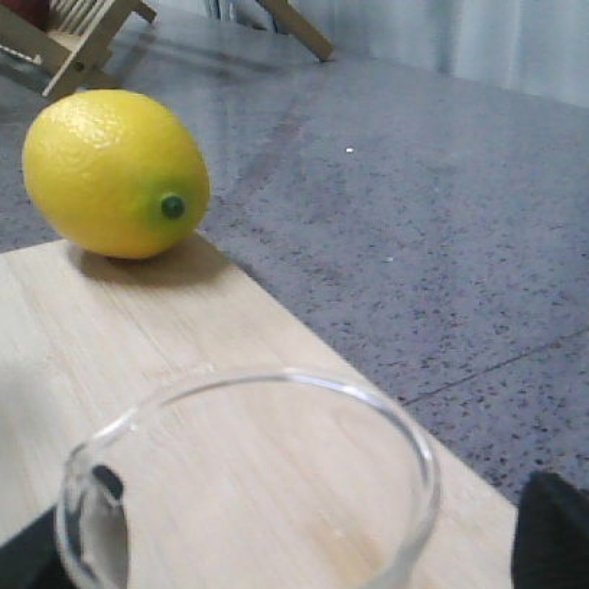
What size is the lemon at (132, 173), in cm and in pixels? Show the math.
Actual span ≈ 7.0 cm
Endpoints: (23, 173), (207, 173)
Apparent span = 207 - 23 = 184 px
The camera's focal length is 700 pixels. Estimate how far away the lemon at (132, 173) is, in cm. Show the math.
Depth = focal length × actual span / apparent span = 700 × 7.0 / 184 = 26.6 cm
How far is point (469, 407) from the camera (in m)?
0.230
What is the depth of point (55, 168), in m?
0.259
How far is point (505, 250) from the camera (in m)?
0.331
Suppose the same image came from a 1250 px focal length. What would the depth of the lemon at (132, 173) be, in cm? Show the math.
Depth = focal length × actual span / apparent span = 1250 × 7.0 / 184 = 47.6 cm
